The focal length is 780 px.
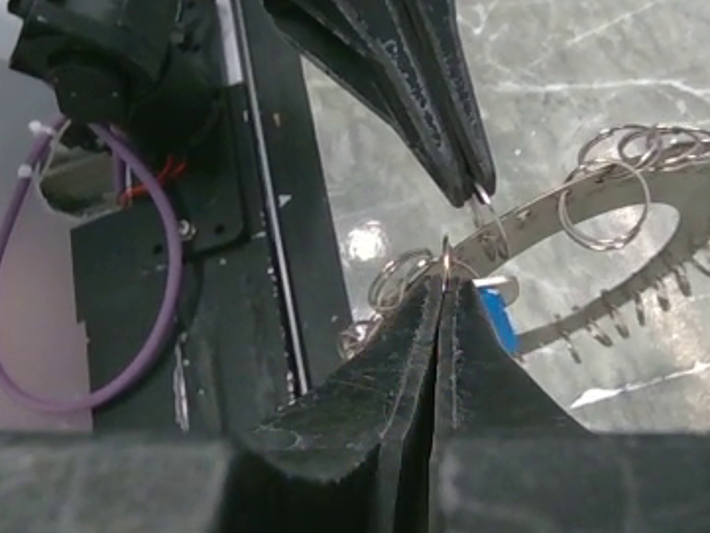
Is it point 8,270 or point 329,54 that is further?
point 8,270

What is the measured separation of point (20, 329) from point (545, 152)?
0.336 meters

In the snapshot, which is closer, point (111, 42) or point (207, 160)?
point (111, 42)

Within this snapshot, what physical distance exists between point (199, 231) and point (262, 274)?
49 millimetres

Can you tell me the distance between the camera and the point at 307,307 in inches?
18.03

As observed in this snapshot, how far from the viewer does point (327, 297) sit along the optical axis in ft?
1.495

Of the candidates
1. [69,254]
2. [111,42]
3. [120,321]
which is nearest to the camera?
[111,42]

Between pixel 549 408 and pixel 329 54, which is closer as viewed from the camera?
pixel 549 408

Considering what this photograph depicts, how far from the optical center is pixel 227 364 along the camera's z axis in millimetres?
458

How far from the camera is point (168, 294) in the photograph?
1.522ft

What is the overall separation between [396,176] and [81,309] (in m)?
0.206

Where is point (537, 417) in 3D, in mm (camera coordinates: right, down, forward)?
(19, 16, 81)

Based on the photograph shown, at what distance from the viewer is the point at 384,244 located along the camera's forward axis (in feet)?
1.487

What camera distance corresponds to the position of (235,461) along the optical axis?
1.44 inches

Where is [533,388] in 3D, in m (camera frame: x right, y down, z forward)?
(0.021, 0.014, 0.091)

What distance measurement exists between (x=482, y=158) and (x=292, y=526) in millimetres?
145

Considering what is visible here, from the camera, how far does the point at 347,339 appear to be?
1.387 feet

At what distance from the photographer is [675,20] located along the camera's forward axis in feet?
1.446

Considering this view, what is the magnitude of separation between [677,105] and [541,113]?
0.261 feet

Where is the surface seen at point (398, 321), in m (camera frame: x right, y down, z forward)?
(0.007, 0.008, 0.120)

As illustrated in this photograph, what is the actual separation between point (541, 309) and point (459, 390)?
1.088 ft

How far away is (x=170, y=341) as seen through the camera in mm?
471

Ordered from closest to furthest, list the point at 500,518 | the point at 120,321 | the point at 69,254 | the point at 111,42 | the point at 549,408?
the point at 500,518
the point at 549,408
the point at 111,42
the point at 120,321
the point at 69,254
